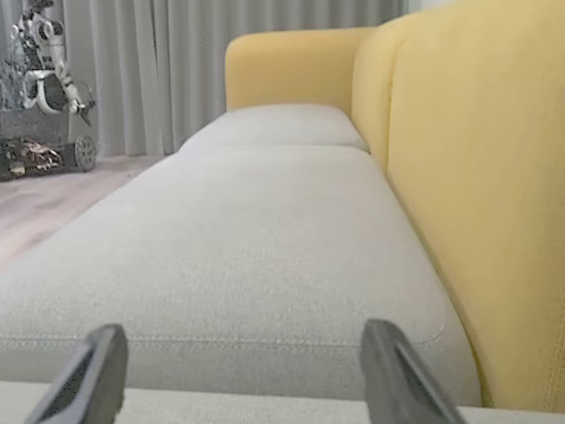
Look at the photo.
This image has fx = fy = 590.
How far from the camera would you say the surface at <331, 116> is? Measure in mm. 2292
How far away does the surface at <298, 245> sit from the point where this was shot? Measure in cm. 70.4
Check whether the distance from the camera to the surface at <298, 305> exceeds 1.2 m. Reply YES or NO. NO.
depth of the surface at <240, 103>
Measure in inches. 116.1
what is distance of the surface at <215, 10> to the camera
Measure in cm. 364.8
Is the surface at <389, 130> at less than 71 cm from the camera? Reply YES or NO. NO.
